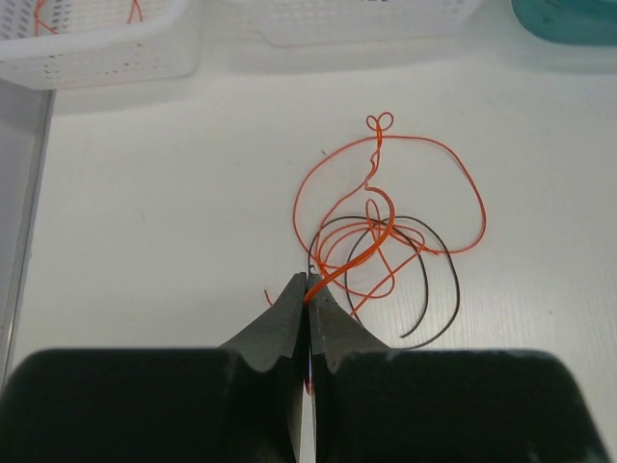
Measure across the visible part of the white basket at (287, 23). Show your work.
Actual size ≈ 22.6 cm
Edges: (238, 23), (462, 23)
Size in the image = 462 - 238 = 224 px
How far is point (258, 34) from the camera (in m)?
0.396
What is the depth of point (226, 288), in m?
0.341
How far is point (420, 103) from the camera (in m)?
0.359
